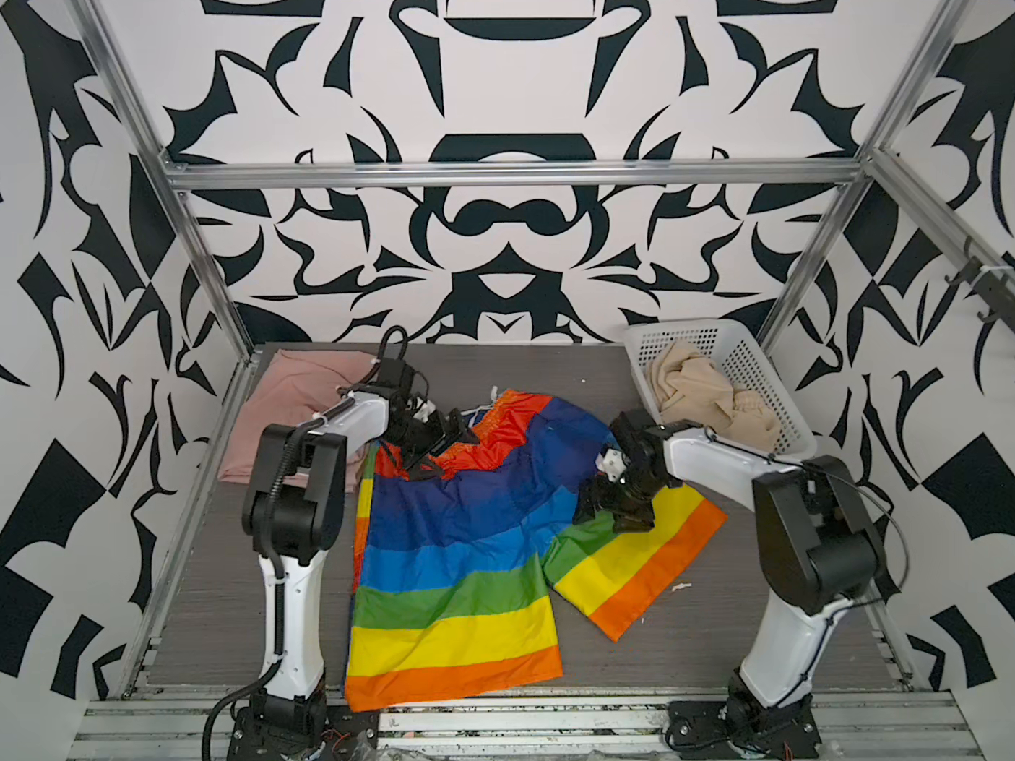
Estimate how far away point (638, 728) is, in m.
0.769
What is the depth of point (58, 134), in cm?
74.1
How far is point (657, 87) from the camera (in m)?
0.874
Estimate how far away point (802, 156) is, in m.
0.958
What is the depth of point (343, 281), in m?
1.157
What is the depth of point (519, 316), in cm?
123.5
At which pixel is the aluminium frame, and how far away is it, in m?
(609, 736), 0.765 m
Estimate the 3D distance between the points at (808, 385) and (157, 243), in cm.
130.9
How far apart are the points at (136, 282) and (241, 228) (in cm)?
22.5
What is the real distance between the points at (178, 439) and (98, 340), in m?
0.271
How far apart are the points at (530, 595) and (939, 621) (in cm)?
60.2
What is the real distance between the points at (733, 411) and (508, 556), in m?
0.509
